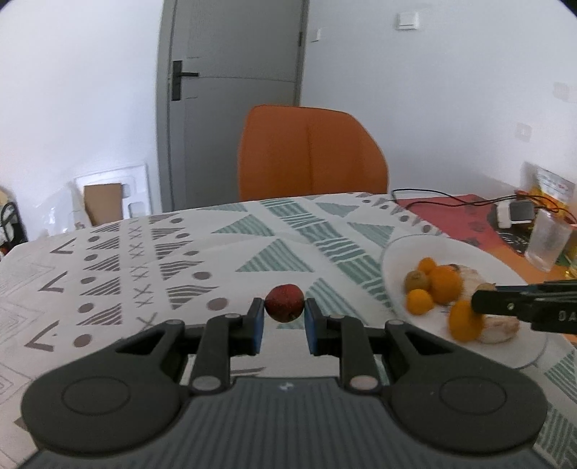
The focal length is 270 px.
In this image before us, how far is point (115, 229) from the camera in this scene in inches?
12.74

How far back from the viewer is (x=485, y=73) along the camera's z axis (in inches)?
21.76

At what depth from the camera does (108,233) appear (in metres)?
0.312

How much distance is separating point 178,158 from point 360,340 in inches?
60.99

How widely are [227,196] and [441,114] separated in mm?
1277

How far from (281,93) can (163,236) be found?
148.0 cm

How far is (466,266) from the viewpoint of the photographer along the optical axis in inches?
10.90

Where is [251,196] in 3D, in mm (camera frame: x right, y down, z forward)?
(-80, -100, 597)

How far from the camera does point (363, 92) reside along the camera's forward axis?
1079mm

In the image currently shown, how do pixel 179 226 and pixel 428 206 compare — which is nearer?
pixel 179 226

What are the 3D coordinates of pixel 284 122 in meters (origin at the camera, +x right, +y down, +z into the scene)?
(-0.006, -0.312, 0.663)

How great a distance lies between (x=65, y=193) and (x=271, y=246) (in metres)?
1.361

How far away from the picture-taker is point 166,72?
112.8cm

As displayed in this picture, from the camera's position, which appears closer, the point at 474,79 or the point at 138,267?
the point at 138,267

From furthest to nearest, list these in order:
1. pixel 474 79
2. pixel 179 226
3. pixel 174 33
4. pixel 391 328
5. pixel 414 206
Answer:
1. pixel 174 33
2. pixel 474 79
3. pixel 414 206
4. pixel 179 226
5. pixel 391 328

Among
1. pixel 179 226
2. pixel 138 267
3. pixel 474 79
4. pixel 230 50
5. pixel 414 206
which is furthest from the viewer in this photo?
pixel 230 50

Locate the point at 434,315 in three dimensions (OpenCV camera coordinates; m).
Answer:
(0.144, 0.073, 0.226)

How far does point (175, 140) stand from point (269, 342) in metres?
1.449

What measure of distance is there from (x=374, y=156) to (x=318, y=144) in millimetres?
174

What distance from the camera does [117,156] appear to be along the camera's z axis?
4.018 feet

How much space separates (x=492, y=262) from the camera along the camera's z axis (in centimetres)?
26.6

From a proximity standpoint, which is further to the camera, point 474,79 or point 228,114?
point 228,114

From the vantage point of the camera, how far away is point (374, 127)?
3.533ft
